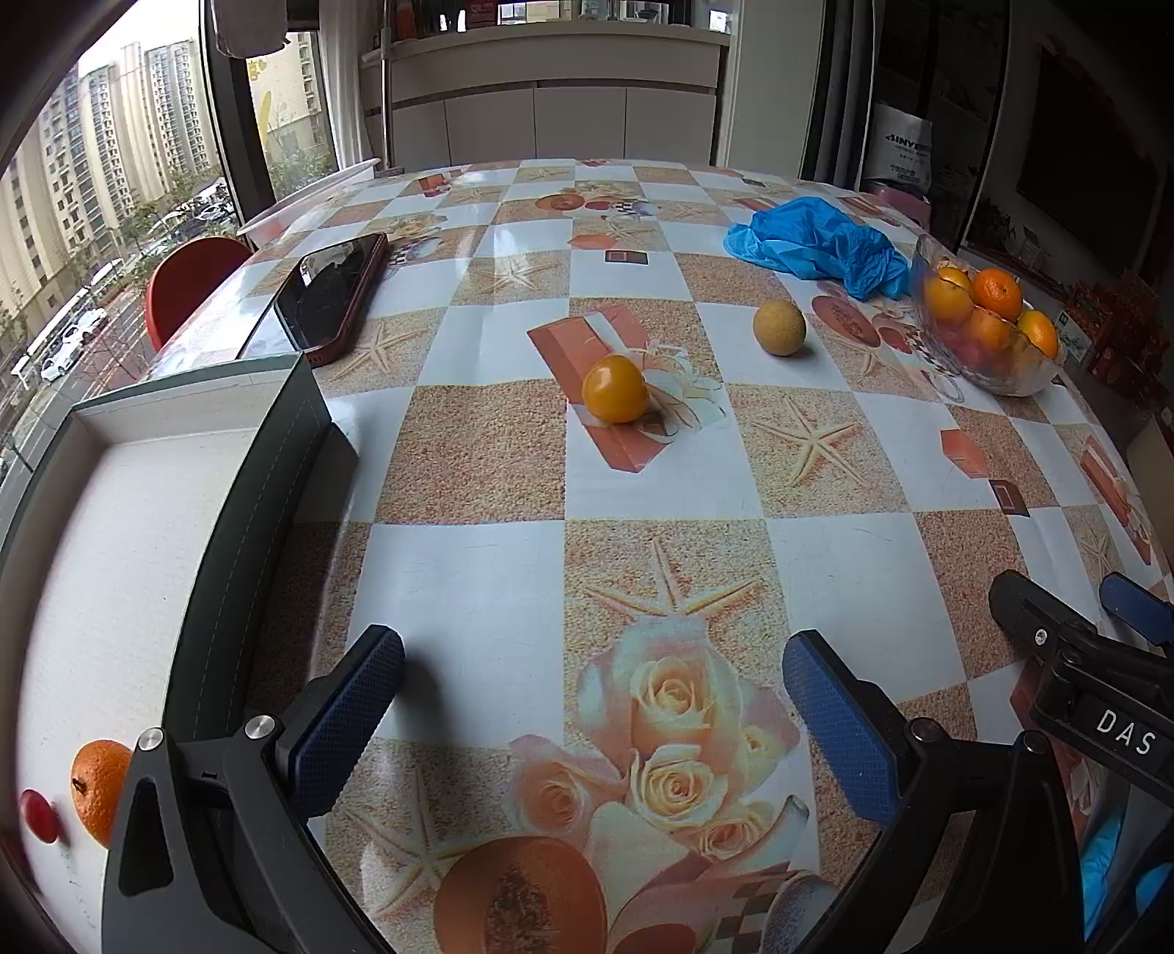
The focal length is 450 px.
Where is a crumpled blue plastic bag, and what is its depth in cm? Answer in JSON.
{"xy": [822, 245], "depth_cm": 22.8}
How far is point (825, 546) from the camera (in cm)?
13.1
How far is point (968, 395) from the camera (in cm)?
18.8
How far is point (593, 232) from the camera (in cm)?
27.1
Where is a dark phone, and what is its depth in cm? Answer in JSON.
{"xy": [330, 297], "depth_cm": 21.3}
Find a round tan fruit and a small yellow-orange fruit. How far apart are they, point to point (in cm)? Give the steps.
Round tan fruit: at (780, 327), depth: about 17.5 cm
Small yellow-orange fruit: at (614, 389), depth: about 14.7 cm
Gap across the image: about 8.4 cm
Depth gap = 17.5 - 14.7 = 2.8 cm
Straight-line distance = sqrt(gap across the image^2 + depth gap^2) = sqrt(8.4^2 + 2.8^2) = 8.9 cm
